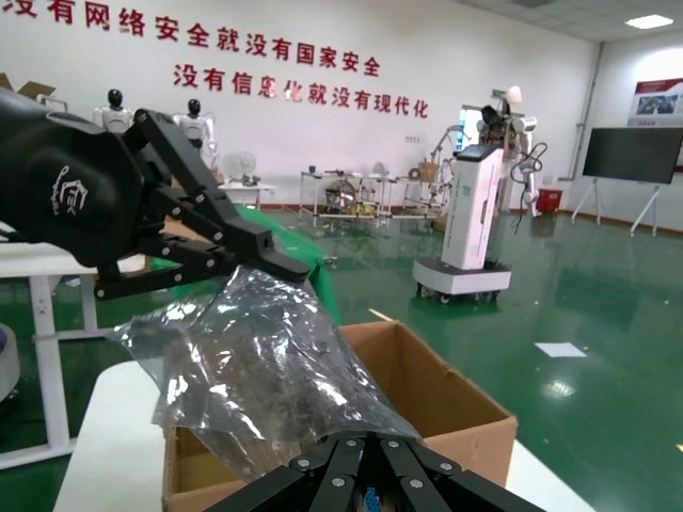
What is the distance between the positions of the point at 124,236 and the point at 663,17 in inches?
317.21

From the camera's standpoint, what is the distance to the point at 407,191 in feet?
21.489

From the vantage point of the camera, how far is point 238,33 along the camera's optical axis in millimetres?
5481

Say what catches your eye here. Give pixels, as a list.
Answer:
- bag (257,373)

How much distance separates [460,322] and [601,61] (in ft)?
21.986

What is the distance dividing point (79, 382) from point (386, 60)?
19.031ft

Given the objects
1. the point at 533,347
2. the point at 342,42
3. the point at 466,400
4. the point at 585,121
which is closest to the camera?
the point at 466,400

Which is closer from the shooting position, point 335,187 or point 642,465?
point 642,465

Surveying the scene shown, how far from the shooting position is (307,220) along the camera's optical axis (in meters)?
5.948

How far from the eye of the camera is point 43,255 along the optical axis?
1295 millimetres

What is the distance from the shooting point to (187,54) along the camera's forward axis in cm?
535.9

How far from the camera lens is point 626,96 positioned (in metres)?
6.813

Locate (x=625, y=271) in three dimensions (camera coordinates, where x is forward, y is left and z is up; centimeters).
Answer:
(474.6, -323.3, -14.5)

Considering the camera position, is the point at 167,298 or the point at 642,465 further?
the point at 167,298

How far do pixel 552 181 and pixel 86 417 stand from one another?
8268 mm

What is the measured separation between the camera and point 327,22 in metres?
5.782

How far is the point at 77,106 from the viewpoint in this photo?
510.3 centimetres

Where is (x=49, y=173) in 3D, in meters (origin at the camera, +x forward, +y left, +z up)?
(0.221, 0.157, 0.046)
